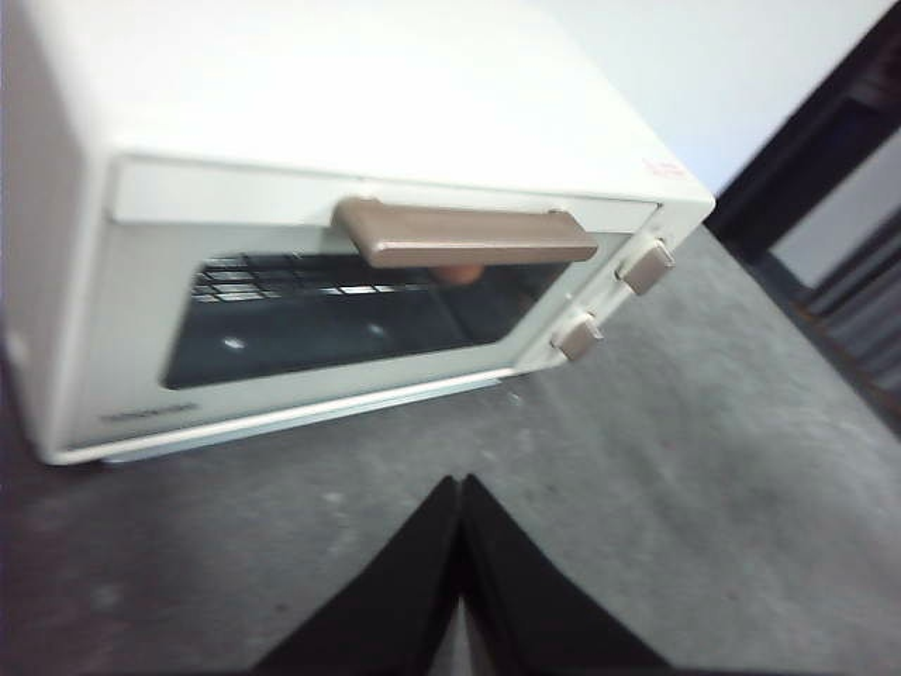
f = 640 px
Input: How far does the arm still need to advance before the fingertips are even with the handle, in millimetres? Roughly is fine.
Output: 148 mm in the pointing direction.
Input: The handle: how far above or below the gripper axis, as the wrist camera sees it, in millimetres? Roughly is fine.
Output: A correction of 21 mm up.
